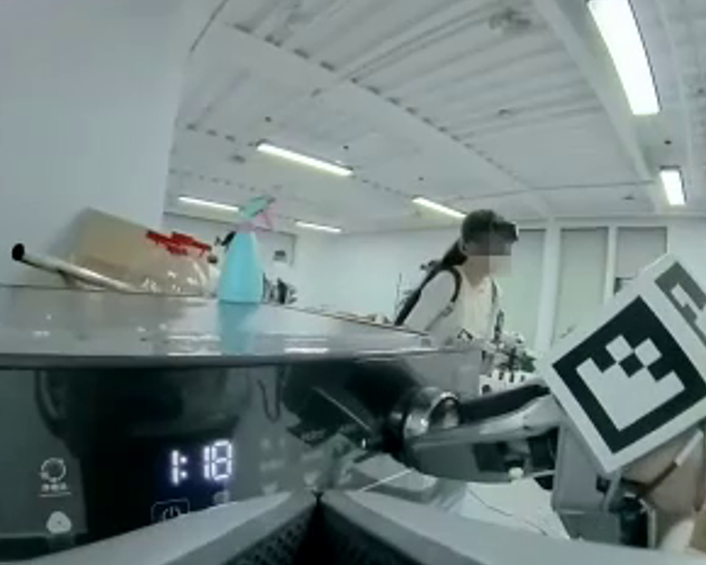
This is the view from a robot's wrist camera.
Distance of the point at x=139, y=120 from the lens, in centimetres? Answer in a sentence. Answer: The depth at the point at x=139, y=120 is 143.9 centimeters.
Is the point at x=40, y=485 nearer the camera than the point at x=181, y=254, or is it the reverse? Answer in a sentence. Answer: Comparing how far the point at x=40, y=485 and the point at x=181, y=254 are from the camera, the nearer is the point at x=40, y=485.
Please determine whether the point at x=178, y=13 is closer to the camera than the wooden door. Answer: I don't see any wooden door in this image.
